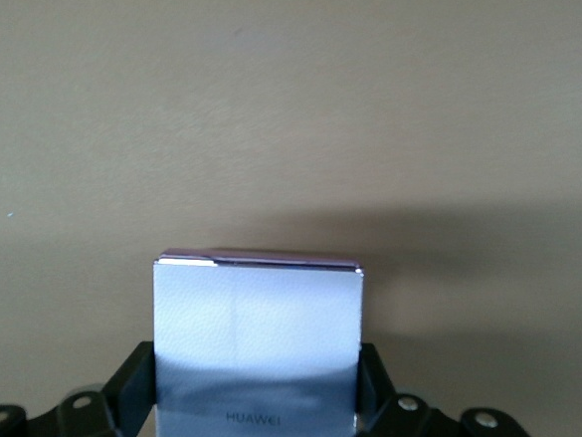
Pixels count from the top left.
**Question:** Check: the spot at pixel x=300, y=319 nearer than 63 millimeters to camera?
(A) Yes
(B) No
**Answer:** (B)

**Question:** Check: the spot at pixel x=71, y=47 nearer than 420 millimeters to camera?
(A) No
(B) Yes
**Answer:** (B)

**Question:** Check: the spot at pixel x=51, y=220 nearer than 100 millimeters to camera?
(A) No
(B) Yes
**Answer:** (A)

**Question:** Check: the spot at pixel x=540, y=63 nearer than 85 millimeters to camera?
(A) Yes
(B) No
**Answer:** (B)

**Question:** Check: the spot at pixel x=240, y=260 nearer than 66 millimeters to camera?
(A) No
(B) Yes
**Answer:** (A)

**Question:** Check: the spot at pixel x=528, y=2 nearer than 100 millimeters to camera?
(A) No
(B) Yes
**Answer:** (A)

